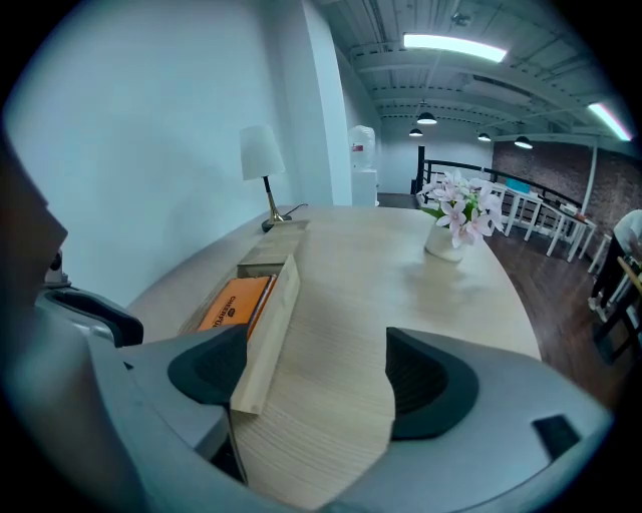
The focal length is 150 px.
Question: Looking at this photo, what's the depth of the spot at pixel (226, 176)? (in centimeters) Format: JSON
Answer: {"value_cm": 59.0}

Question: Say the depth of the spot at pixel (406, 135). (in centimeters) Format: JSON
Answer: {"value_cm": 387.0}

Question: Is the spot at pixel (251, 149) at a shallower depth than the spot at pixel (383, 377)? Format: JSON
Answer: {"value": false}

